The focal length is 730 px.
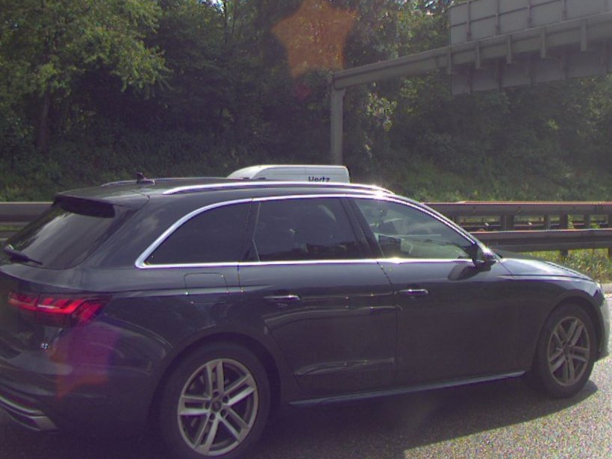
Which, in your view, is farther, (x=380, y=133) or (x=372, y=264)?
(x=380, y=133)

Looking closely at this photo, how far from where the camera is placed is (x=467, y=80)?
96.9ft

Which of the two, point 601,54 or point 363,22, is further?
point 363,22

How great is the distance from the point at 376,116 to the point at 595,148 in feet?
73.3

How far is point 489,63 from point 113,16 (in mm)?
17666

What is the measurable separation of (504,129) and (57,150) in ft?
112

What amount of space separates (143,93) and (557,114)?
35.4m

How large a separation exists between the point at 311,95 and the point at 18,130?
60.6ft

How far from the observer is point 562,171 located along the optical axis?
54418 millimetres

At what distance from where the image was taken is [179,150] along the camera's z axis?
124ft

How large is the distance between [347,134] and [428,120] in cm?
1187

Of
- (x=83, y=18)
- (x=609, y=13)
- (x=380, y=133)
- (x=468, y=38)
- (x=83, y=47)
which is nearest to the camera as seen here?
(x=609, y=13)

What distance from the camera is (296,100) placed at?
44135 millimetres

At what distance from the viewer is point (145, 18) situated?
33.6 metres

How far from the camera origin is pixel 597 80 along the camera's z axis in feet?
195

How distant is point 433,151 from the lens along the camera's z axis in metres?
50.1

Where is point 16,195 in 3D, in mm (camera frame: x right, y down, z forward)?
(-1354, -147, 3317)

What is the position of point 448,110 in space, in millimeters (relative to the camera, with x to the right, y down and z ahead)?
(9695, -7881, 51383)

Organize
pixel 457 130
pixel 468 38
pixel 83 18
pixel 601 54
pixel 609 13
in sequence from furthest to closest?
pixel 457 130
pixel 83 18
pixel 468 38
pixel 601 54
pixel 609 13

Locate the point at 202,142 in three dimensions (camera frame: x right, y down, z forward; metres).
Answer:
(-5.57, -4.51, 38.84)

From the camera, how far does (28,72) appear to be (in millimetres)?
28659

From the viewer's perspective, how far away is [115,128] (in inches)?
1458

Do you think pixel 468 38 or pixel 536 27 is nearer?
pixel 536 27
